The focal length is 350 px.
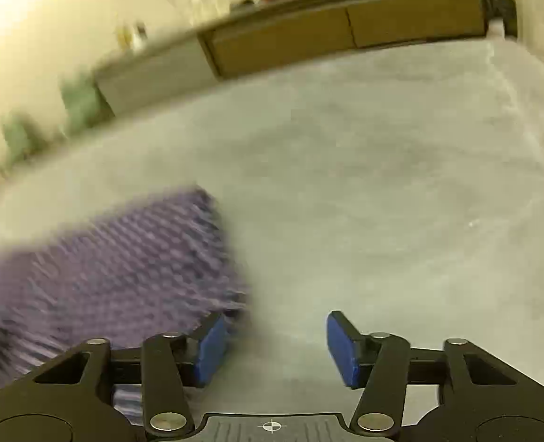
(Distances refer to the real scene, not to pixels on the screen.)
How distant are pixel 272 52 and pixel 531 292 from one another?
4.410 ft

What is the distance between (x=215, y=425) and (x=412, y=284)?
0.19 metres

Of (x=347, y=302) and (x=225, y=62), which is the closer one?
(x=347, y=302)

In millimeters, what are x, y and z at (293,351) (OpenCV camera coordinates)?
(14, 85, 217)

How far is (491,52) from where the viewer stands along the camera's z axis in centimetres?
40.7

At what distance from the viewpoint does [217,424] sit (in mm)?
57

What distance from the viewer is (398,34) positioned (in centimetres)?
116.5

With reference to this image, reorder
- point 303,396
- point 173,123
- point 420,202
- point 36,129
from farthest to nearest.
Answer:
1. point 36,129
2. point 173,123
3. point 420,202
4. point 303,396

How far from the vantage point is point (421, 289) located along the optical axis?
214mm

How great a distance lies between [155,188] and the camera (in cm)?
42.9

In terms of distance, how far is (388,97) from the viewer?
1.284 ft

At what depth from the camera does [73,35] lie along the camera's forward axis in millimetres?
1574

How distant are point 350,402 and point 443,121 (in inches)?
11.49

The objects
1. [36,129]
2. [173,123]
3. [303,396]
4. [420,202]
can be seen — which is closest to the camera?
[303,396]

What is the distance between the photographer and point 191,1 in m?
1.32

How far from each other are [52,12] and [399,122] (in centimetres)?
209.7

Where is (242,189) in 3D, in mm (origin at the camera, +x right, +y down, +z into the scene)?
(-30, -32, 356)

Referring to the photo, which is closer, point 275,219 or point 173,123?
point 275,219

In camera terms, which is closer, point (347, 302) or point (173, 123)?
point (347, 302)

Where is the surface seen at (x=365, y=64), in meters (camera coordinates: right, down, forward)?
(0.137, -0.237, 0.475)

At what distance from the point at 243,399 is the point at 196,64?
1473 millimetres

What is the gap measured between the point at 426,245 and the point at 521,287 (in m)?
0.08

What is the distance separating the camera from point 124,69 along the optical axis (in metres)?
1.43
